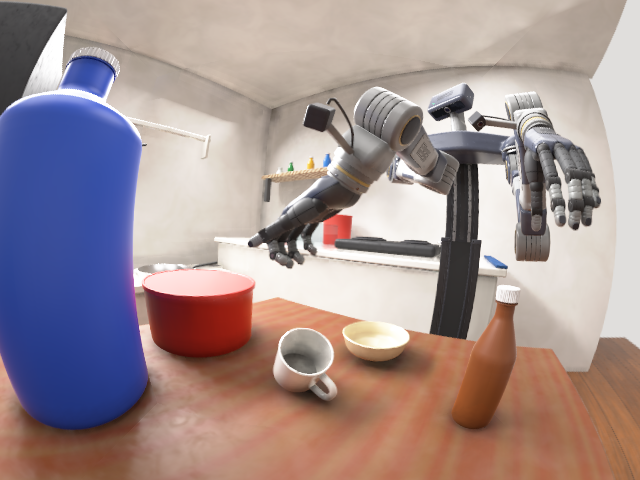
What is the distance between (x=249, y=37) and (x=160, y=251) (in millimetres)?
2111

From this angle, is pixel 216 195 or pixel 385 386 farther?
pixel 216 195

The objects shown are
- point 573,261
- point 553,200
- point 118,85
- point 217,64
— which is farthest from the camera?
point 217,64

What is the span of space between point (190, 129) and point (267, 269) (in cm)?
168.7

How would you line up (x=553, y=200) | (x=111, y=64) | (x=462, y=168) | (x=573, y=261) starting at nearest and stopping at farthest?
(x=553, y=200), (x=111, y=64), (x=462, y=168), (x=573, y=261)

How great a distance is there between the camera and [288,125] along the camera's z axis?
2.756 metres

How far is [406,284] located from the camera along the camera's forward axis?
1153 millimetres

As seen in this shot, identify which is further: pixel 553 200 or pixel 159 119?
pixel 159 119

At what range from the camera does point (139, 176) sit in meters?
1.695

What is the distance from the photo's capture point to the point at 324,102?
8.047 ft

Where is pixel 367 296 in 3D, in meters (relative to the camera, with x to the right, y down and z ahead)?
(0.259, 0.308, 1.275)

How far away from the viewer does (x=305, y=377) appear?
28.6 centimetres

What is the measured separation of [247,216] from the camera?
9.262ft

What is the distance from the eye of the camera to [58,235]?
13.4cm

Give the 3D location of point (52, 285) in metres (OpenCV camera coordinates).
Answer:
(-0.262, 0.045, 0.127)

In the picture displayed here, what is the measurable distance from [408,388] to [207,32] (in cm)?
250.4

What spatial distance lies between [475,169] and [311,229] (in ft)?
2.494

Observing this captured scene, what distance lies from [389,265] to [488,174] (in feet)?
4.069

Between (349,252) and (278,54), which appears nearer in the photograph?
(349,252)

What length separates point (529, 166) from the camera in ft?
0.727

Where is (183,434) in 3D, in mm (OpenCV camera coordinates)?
(-166, 236, 191)

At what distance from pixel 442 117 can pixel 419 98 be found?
1.499m

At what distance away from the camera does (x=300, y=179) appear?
2.559m
